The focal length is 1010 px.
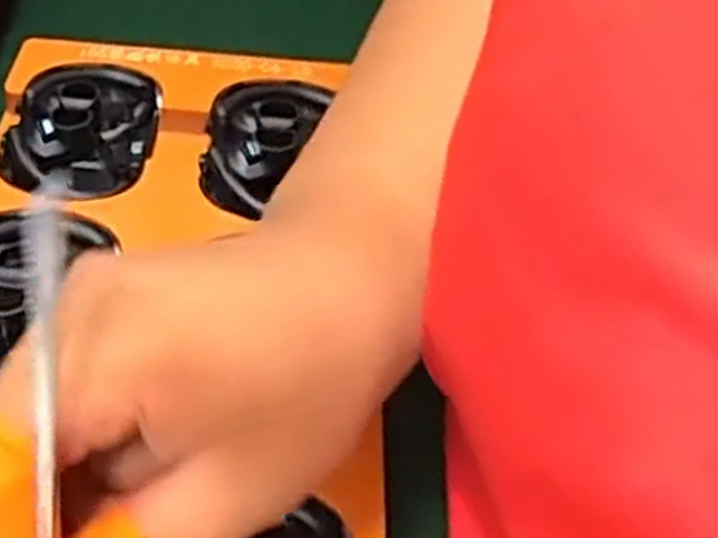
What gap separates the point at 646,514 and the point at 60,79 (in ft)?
1.008

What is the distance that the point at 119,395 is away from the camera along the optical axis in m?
0.218

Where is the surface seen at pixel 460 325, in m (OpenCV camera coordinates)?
(0.020, 0.011, 0.243)

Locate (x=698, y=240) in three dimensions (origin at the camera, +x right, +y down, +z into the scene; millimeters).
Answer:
(52, -6, 187)

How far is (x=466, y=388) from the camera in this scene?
0.241 meters

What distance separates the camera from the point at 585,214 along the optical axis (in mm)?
206

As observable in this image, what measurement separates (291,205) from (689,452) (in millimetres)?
129

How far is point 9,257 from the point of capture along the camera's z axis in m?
0.330

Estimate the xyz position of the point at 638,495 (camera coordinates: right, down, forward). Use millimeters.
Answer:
(41, 35, 185)

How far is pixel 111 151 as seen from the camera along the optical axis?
15.62 inches

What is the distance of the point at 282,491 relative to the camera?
0.245 m

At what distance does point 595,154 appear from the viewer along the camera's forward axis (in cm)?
20.7

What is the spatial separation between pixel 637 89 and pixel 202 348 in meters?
0.100

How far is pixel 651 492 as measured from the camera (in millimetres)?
183

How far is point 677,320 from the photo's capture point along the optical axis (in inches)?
7.36

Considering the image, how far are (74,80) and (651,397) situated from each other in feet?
0.964
